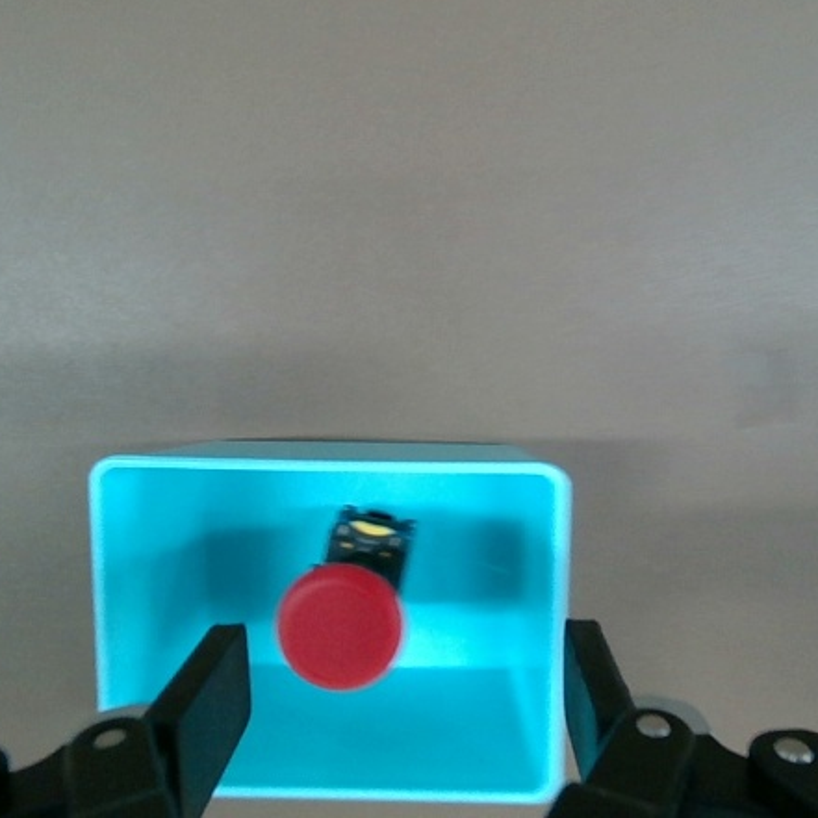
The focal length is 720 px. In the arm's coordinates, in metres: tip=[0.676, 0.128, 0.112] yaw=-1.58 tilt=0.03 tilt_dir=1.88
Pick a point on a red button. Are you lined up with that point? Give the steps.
Red button: pixel (342, 613)
Going straight down, the gripper lands at: (435, 509)
Offset right in the picture ≈ -0.024 m
Offset up in the picture ≈ -0.009 m
Picture right, in the arm's axes = (cos(yaw), sin(yaw)) = (cos(-1.58), sin(-1.58)) = (-0.009, -1.000)
Picture up, in the arm's axes = (-sin(yaw), cos(yaw)) = (1.000, -0.009)
Move = offset right × picture right + offset up × picture up = -0.024 × (-0.009, -1.000) + (-0.009) × (1.000, -0.009) = (-0.009, 0.024) m
New position = tip + move = (0.676, 0.128) + (-0.009, 0.024) = (0.667, 0.152) m
Length of the move = √((-0.009)² + 0.024²) = 0.026 m
Lined up (within 0.02 m)? 0.026 ≥ 0.02, so no
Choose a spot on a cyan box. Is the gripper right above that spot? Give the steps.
Cyan box: pixel (206, 529)
Going straight down, the gripper lands at: (435, 509)
Offset right in the picture ≈ -0.091 m
Offset up in the picture ≈ -0.007 m
Picture right, in the arm's axes = (cos(yaw), sin(yaw)) = (cos(-1.58), sin(-1.58)) = (-0.009, -1.000)
Picture up, in the arm's axes = (-sin(yaw), cos(yaw)) = (1.000, -0.009)
Move = offset right × picture right + offset up × picture up = -0.091 × (-0.009, -1.000) + (-0.007) × (1.000, -0.009) = (-0.006, 0.091) m
New position = tip + move = (0.676, 0.128) + (-0.006, 0.091) = (0.670, 0.219) m
Length of the move = √((-0.006)² + 0.091²) = 0.091 m
Lined up (within 0.02 m)? 0.091 ≥ 0.02, so no
